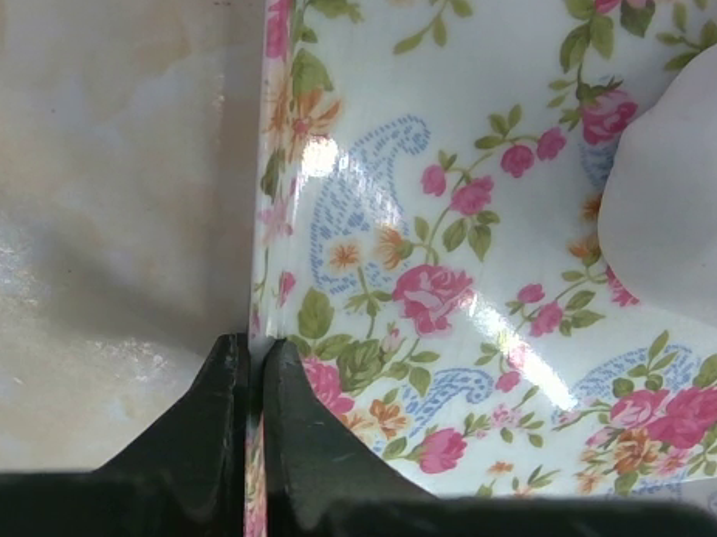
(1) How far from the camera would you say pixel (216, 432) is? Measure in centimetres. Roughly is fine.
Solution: approx. 9 cm
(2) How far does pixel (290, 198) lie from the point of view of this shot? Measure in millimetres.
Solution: approx. 134 mm
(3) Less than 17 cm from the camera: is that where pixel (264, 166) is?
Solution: yep
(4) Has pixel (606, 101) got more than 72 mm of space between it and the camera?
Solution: yep
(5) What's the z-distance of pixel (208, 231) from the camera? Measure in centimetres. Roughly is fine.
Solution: approx. 13 cm
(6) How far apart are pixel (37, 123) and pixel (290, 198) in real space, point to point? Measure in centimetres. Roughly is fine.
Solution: approx. 5 cm
